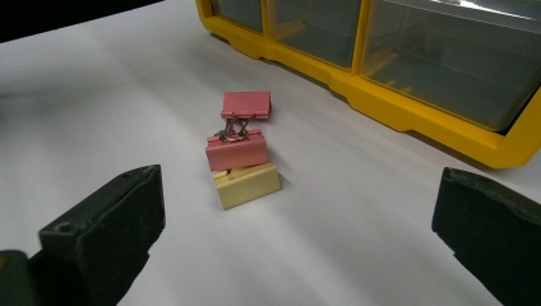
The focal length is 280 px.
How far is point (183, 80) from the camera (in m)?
0.315
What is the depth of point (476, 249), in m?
0.077
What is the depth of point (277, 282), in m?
0.150
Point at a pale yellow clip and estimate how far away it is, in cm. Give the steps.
Pixel: (246, 185)
Edges: (217, 192), (279, 172)
Size in pixels = sqrt((279 - 217)**2 + (192 - 172)**2) = 65 px
Actual size ~ 4.2 cm
Depth = focal length * actual size / size in pixels = 280 * 4.2 / 65 = 18.1 cm
